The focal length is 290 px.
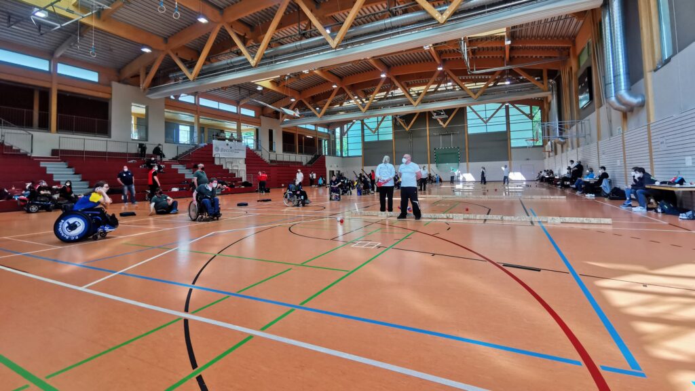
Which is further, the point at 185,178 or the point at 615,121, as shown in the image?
the point at 185,178

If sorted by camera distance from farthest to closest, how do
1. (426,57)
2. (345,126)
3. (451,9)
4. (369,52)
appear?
(345,126) → (426,57) → (369,52) → (451,9)

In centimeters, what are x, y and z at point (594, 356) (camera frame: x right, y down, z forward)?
(142, 93, 166)

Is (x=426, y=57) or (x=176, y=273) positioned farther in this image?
(x=426, y=57)

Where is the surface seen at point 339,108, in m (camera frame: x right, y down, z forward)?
(-0.82, -8.42, 27.72)

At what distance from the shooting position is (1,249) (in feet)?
15.8

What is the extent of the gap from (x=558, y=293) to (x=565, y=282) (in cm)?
37

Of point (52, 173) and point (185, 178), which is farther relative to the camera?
point (185, 178)

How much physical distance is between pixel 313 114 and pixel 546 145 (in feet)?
71.6

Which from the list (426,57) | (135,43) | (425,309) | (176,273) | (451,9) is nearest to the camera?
(425,309)

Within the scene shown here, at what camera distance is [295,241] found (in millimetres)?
5070

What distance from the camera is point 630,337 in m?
1.85

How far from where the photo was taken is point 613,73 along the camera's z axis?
35.1 ft

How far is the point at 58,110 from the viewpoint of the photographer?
18.1 meters

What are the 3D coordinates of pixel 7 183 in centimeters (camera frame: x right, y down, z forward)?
(-1442, -50, 1216)

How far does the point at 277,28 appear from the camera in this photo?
15.3 meters

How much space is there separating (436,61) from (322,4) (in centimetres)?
993

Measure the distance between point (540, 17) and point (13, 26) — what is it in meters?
22.9

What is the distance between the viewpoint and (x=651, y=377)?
57.4 inches

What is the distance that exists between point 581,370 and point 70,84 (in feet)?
82.0

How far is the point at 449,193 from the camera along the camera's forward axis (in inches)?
618

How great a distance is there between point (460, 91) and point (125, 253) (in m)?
24.5

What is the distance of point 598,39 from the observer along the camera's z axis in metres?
12.9
